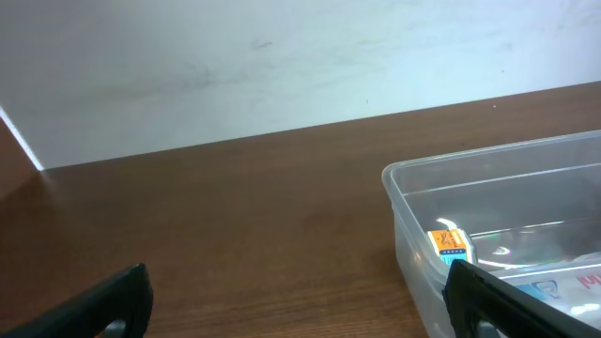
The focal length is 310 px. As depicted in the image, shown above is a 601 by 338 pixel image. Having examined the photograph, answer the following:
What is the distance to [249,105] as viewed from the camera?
61.6cm

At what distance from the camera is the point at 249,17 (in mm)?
539

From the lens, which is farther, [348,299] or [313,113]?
[313,113]

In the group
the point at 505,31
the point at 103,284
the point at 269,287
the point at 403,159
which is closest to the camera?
the point at 103,284

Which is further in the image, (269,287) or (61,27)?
(61,27)

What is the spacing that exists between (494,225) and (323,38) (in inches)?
16.57

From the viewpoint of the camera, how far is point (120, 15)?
1.740 feet

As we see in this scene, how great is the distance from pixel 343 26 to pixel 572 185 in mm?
422

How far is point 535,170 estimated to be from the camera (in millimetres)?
278

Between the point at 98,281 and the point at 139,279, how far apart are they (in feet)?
1.078

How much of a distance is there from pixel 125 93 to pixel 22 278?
36.3cm

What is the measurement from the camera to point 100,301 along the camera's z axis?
0.234ft

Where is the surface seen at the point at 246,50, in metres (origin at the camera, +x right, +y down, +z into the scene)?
(-0.103, -0.223, 0.565)

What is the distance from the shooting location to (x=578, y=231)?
302mm

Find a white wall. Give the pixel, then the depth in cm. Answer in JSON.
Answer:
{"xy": [282, 66], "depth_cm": 58.2}

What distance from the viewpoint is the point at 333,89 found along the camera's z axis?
1.992 ft

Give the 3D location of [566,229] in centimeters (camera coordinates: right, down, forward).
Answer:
(26.9, 6.0, 30.6)

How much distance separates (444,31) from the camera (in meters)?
0.561
